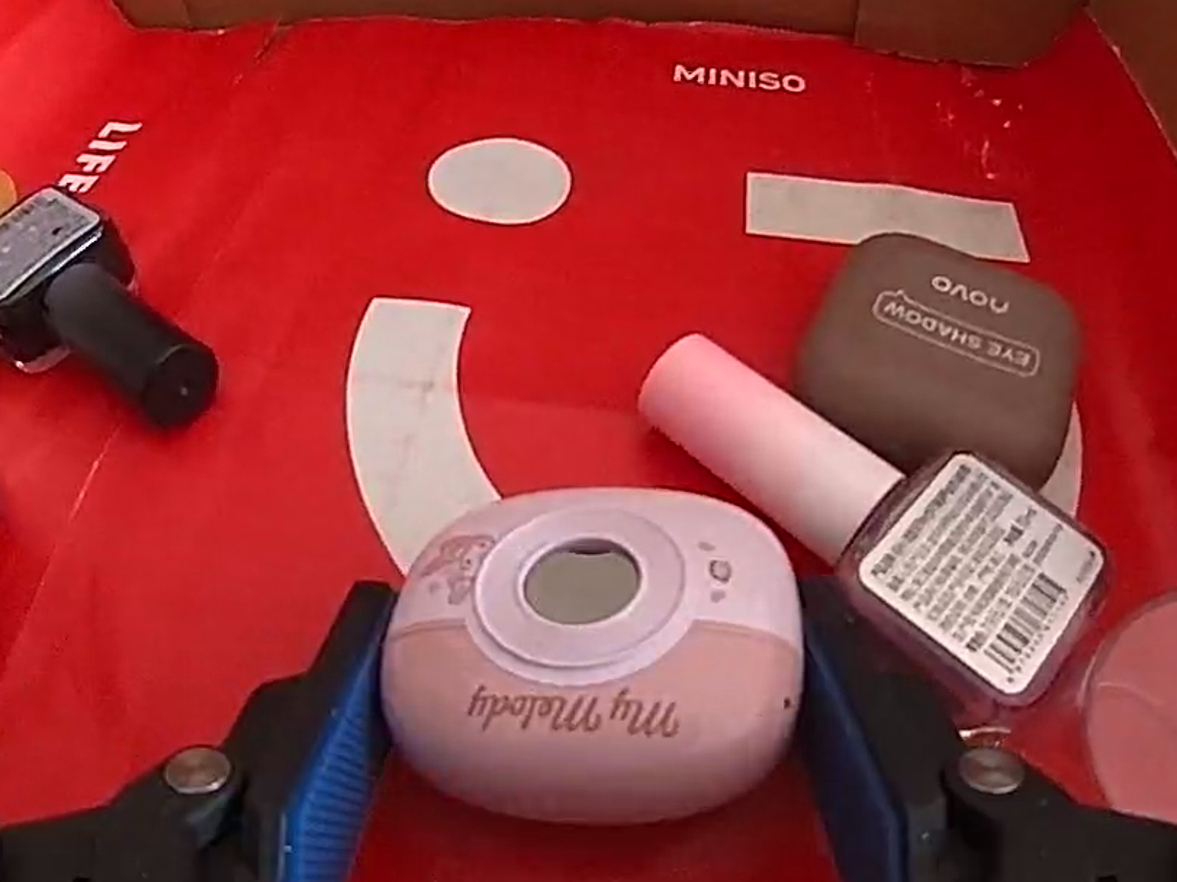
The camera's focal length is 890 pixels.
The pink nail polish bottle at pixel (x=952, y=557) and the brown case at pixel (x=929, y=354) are 39 millimetres apart.
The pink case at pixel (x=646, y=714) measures 48 millimetres across.
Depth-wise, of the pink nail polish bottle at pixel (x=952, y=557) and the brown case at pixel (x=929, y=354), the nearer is the pink nail polish bottle.
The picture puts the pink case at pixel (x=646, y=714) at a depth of 88 millimetres.
